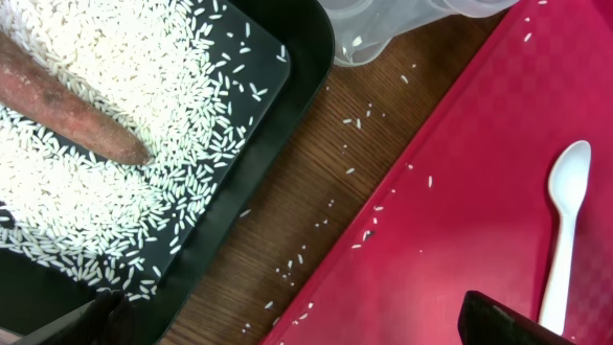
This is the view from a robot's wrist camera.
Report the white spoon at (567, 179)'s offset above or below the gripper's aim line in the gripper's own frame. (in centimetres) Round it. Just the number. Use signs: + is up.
-3
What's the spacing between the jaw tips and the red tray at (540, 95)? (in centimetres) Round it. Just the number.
25
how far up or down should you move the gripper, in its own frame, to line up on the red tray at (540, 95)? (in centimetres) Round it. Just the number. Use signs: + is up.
3
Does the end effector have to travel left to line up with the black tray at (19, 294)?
Yes
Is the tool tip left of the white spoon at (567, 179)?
Yes
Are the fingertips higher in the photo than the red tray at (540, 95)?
No
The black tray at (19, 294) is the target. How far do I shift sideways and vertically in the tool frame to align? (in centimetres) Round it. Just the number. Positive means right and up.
[-13, -4]
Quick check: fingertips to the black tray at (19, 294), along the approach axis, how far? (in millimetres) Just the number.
46
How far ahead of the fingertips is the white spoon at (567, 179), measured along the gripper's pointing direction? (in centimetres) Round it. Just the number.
16
